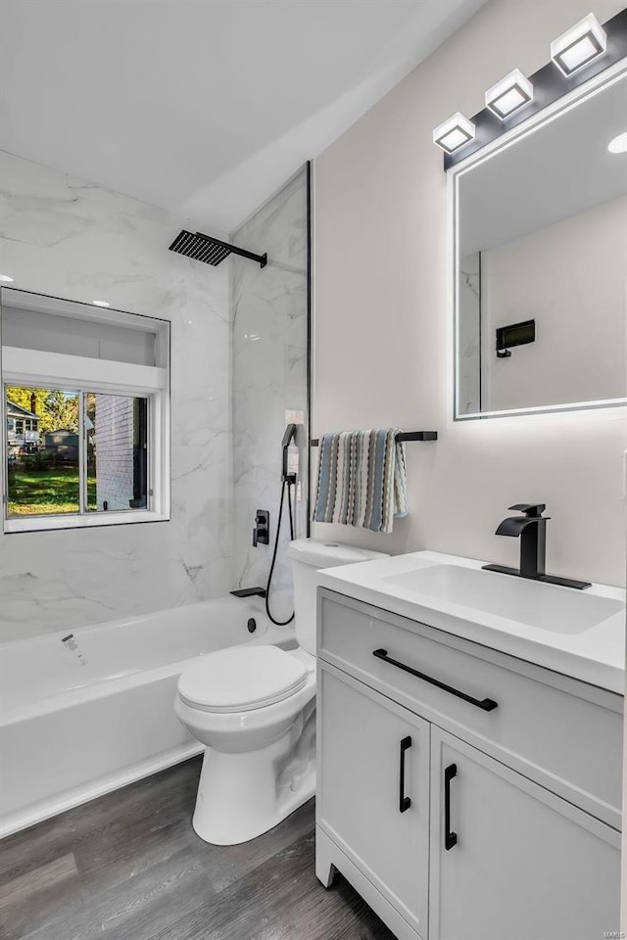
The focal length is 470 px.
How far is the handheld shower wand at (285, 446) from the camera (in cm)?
234.2
